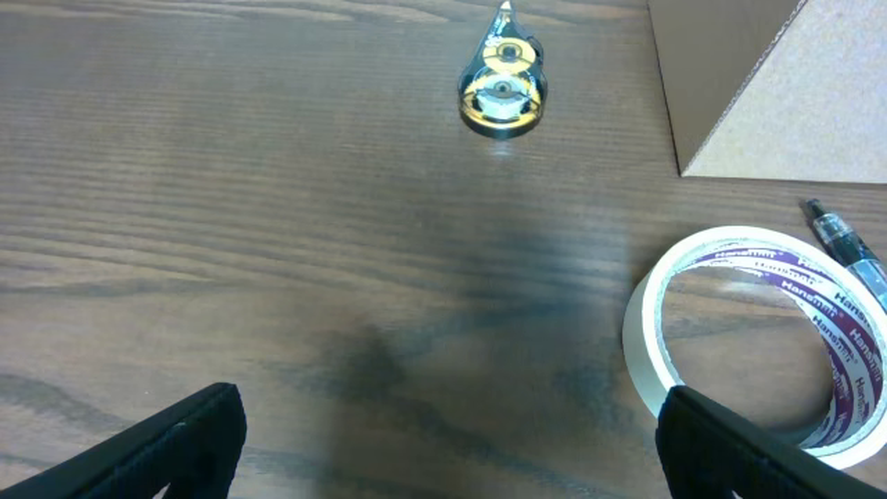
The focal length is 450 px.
lateral correction for the black pen at pixel (x=848, y=250) ... right
remaining stroke from the gripper tips to the black pen at pixel (x=848, y=250) ... 10.4 centimeters
